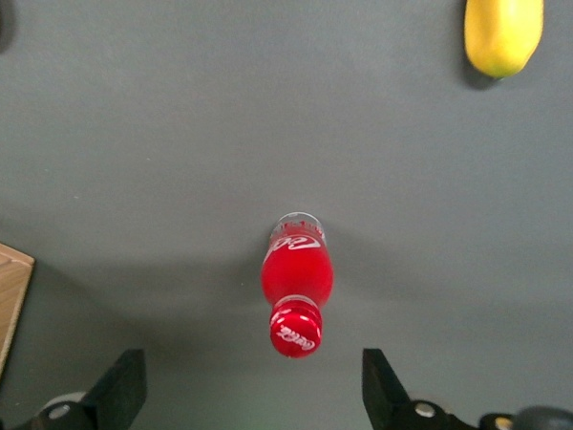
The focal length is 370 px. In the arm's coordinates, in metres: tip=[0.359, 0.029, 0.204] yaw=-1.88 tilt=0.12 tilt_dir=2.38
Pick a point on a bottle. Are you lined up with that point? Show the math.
Bottle: at (296, 283)
Going straight down, the gripper lands at: (263, 289)
Error right in the picture ≈ 0.020 m
Error up in the picture ≈ 0.009 m
Picture right, in the arm's axes = (cos(yaw), sin(yaw)) = (cos(-1.88), sin(-1.88)) = (-0.304, -0.953)
Picture up, in the arm's axes = (-sin(yaw), cos(yaw)) = (0.953, -0.304)
Move = error right × picture right + error up × picture up = 0.020 × (-0.304, -0.953) + 0.009 × (0.953, -0.304) = (0.002, -0.022) m
Goal = tip + move = (0.359, 0.029) + (0.002, -0.022) = (0.361, 0.007) m
Distance to move = √(0.002² + (-0.022)²) = 0.022 m
Lined up (within 0.02 m)? 0.022 ≥ 0.02, so no
